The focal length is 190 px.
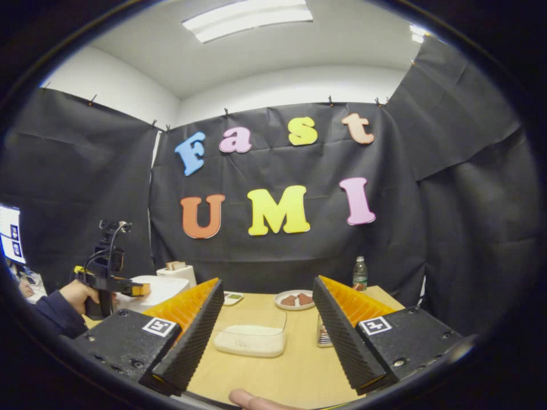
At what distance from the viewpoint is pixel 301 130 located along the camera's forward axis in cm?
120.6

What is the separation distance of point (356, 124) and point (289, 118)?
1.663 ft

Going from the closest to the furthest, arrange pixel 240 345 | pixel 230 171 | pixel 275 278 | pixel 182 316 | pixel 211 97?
pixel 182 316 → pixel 240 345 → pixel 275 278 → pixel 230 171 → pixel 211 97

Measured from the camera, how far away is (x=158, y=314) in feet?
0.252

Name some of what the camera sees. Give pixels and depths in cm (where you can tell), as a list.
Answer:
- rice box [249,339]: 36.8 cm
- cooker [159,285]
- holder [323,335]

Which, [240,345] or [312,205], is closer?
[240,345]

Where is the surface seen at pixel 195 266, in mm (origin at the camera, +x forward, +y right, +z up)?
(961, -462, -412)

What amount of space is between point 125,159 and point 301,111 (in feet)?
4.740

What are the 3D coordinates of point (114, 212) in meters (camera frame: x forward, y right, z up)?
(0.927, -1.112, -0.055)

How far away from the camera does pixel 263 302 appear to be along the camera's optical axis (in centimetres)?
73.2

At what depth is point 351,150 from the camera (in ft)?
3.550

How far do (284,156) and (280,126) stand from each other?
31.0cm

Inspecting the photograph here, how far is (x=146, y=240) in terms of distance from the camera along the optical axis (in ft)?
3.319

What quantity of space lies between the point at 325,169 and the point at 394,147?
0.562m

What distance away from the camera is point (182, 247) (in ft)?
3.289

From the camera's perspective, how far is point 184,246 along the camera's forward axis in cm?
100.4

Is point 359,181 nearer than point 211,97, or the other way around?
point 359,181

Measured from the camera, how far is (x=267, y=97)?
170.2 cm
